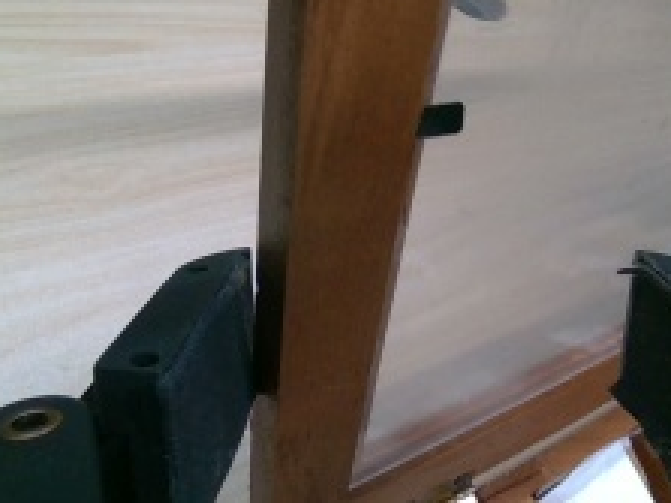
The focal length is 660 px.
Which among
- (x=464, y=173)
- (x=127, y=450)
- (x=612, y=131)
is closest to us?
(x=127, y=450)

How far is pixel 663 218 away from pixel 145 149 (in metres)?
0.176

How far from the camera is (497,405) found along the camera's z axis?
154mm

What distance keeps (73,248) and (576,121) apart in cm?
16.6

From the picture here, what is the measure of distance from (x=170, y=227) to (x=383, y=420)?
0.138 meters

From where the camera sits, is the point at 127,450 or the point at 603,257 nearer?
the point at 127,450

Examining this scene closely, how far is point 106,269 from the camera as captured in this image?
0.700 feet

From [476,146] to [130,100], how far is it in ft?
0.644

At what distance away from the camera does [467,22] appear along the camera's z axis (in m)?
0.077

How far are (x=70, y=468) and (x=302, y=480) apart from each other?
52mm

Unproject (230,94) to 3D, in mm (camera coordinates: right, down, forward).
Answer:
(-43, -64, 274)

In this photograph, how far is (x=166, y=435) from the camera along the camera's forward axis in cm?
6.8

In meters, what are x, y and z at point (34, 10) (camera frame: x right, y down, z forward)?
(-0.116, -0.093, 0.265)

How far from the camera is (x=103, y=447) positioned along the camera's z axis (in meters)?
0.068

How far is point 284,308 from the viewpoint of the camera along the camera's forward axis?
0.084 meters

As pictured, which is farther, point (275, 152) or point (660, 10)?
point (660, 10)

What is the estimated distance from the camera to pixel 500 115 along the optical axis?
0.294ft

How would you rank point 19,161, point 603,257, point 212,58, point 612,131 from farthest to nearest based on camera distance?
point 212,58 → point 19,161 → point 603,257 → point 612,131

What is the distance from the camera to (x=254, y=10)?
12.20 inches

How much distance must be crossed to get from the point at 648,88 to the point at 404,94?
0.060 metres

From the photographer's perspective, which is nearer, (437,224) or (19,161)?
(437,224)

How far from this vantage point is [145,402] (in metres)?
0.068

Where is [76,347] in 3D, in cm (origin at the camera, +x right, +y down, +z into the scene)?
(-7.5, 2.8, 19.7)
